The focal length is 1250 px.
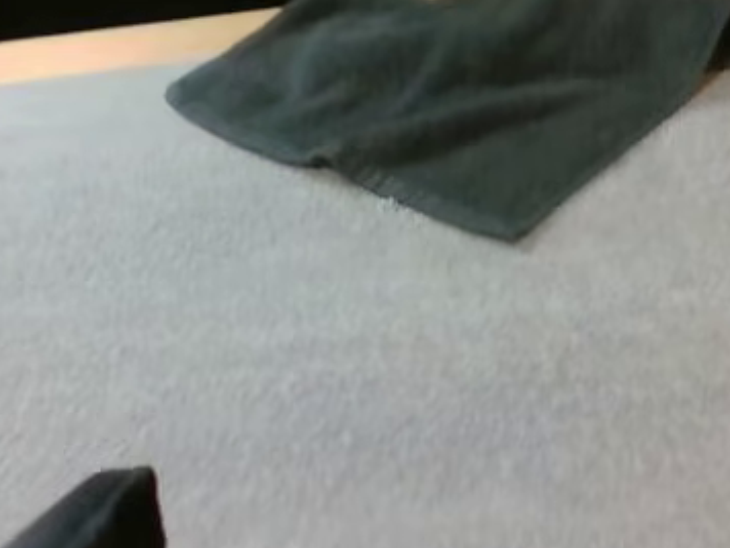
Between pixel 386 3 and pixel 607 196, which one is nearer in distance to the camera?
pixel 607 196

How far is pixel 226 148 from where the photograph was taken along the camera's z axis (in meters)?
0.749

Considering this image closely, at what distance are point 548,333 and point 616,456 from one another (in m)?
0.081

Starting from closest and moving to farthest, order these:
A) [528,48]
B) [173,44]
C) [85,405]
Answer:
[85,405]
[528,48]
[173,44]

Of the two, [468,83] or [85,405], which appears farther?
[468,83]

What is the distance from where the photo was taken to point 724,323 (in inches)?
22.08

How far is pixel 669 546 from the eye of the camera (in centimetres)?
47.8

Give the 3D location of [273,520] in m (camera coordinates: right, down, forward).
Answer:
(-0.038, 0.104, 0.531)

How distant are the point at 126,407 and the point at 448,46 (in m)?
0.293

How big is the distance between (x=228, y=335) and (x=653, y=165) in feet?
0.786

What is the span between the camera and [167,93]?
80.4cm

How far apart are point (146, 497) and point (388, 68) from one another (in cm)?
66.0

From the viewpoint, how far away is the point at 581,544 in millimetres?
487

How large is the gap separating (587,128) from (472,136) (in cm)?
6.4

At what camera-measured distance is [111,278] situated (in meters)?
0.680

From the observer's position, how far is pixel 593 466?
0.515 m

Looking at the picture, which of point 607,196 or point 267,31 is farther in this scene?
point 267,31

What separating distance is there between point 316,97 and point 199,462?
0.275 metres

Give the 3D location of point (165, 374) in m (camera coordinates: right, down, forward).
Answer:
(-0.096, 0.049, 0.613)

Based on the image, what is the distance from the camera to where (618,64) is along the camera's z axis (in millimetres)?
708

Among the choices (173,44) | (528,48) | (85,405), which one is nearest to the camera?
(85,405)

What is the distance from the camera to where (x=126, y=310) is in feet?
2.153

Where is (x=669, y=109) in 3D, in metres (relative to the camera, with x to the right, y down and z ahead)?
(0.168, -0.091, 0.682)
